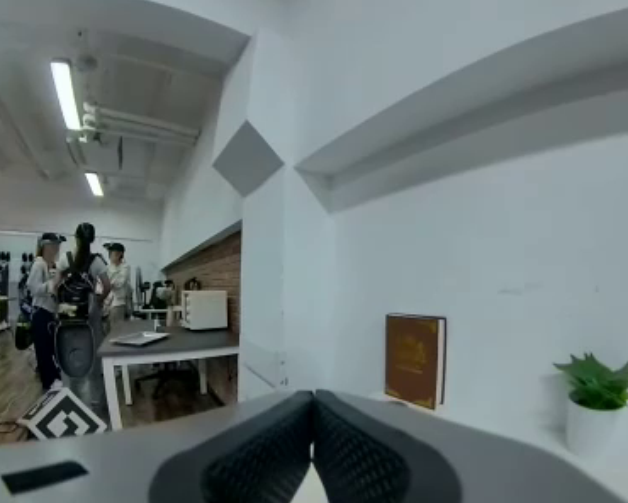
The distance from the camera to point (x=318, y=340) is 33.5 inches.
The distance from the camera to point (x=165, y=65) is 75.2 inches.
The distance from the camera to point (x=440, y=388) is 20.8 inches.
The distance from the camera to point (x=82, y=233) is 74.5 inches.
